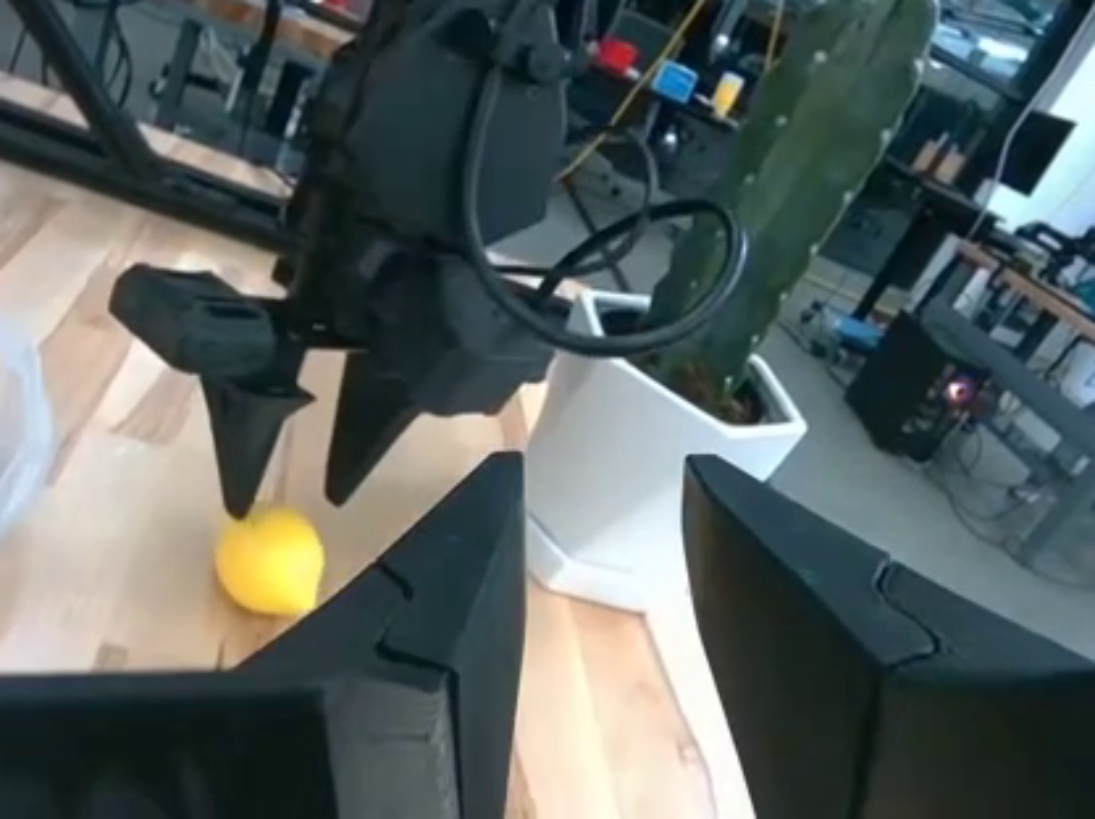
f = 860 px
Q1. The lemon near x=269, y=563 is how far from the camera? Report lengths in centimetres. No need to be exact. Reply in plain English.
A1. The camera sees the lemon near x=269, y=563 at a depth of 36 centimetres.

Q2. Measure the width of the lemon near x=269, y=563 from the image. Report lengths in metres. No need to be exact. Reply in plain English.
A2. The estimated width of the lemon near x=269, y=563 is 0.05 metres.

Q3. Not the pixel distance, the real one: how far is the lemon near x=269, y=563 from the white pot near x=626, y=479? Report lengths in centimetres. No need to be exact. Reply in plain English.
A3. The vector from the lemon near x=269, y=563 to the white pot near x=626, y=479 has a length of 18 centimetres.

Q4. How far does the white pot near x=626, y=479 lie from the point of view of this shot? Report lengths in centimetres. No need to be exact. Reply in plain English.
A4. From where the picture was taken, the white pot near x=626, y=479 is about 45 centimetres away.

